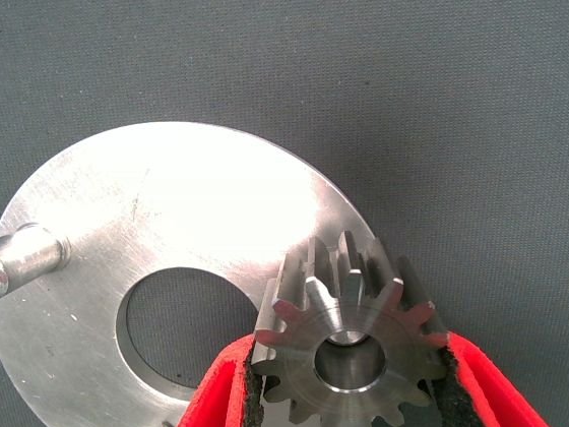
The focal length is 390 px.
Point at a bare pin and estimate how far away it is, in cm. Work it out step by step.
Location: (28, 255)
Endpoints: (7, 235), (30, 281)
Span in the image = √((30 - 7)² + (281 - 235)²) = 51 px
Real span ≈ 1.4 cm
Depth = focal length · real span / span in the image = 390 · 1.4 / 51 = 10.7 cm
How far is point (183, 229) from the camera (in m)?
0.118
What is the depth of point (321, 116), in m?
0.115
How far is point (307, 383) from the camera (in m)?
0.084
